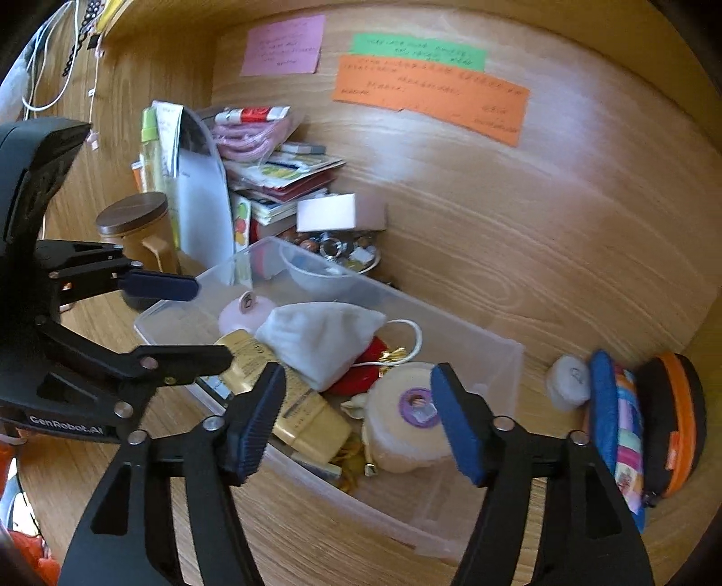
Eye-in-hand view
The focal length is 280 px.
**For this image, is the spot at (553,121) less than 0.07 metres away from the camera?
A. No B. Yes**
A

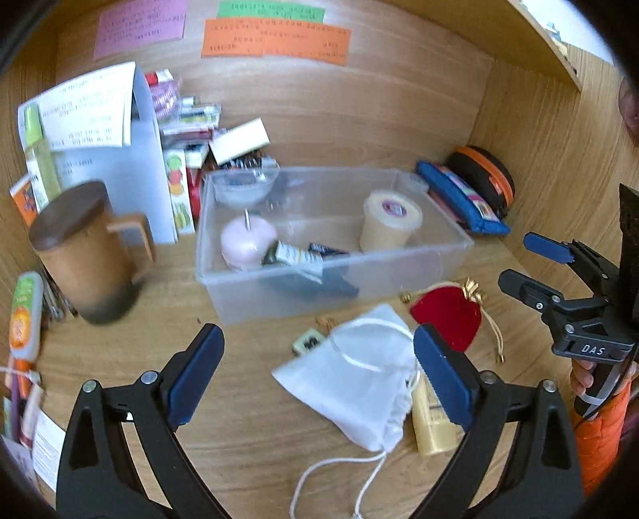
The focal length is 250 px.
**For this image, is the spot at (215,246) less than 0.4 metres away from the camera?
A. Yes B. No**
A

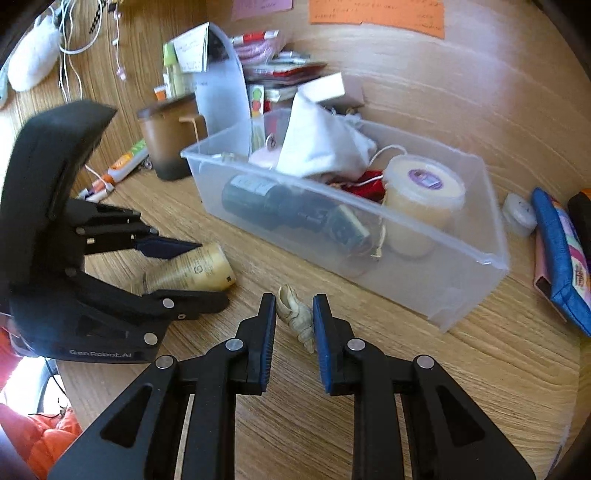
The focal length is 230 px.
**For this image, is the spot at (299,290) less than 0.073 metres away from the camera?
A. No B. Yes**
A

